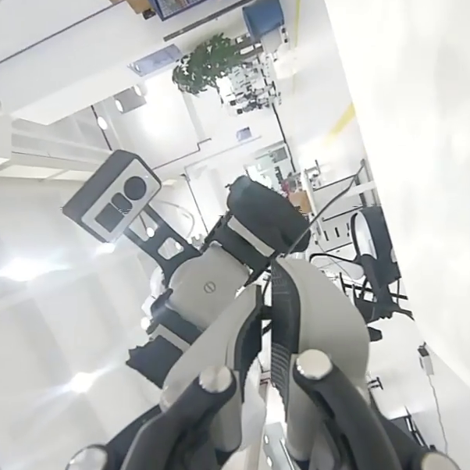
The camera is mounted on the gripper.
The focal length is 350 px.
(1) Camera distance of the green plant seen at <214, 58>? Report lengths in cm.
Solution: 515.5
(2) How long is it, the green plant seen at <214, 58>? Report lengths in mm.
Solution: 1049
